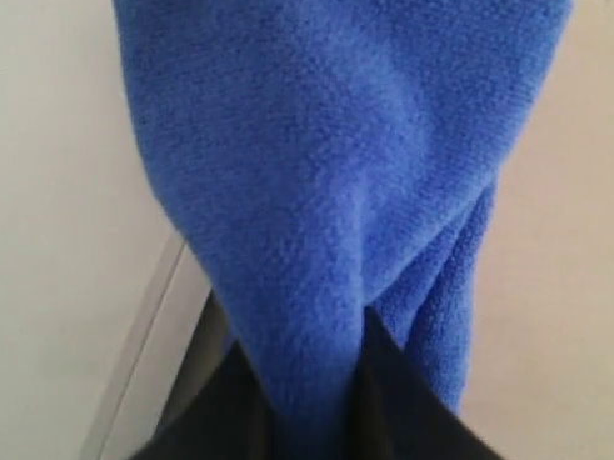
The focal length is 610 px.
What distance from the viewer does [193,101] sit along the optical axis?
0.351 feet

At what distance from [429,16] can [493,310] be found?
0.078m

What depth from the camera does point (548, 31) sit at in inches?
4.55

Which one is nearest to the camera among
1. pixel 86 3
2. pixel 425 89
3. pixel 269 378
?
pixel 269 378

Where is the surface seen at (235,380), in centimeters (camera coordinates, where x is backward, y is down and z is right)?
(-8.9, 2.1, -1.0)

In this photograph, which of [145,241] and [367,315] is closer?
[367,315]

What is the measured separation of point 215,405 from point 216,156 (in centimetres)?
4.2

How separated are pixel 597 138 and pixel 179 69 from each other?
0.346ft

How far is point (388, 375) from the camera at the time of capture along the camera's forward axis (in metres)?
0.092

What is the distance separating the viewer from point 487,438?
0.159 m

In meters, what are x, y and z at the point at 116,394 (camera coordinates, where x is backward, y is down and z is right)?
(-0.151, 0.039, -0.045)

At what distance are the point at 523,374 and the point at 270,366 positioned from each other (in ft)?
0.292

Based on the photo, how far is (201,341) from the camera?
0.491 ft

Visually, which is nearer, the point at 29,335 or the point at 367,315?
the point at 367,315

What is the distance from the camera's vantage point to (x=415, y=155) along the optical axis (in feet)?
0.360

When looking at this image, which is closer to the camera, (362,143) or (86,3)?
(362,143)

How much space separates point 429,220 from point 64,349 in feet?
0.305

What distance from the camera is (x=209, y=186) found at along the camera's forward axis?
4.11 inches

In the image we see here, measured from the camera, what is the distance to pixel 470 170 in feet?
0.369

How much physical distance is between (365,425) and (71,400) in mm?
91

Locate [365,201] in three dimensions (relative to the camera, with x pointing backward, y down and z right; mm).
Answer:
(-106, -5, 10)

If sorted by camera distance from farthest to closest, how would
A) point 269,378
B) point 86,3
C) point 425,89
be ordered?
point 86,3 → point 425,89 → point 269,378

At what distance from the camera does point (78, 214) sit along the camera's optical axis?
146 millimetres
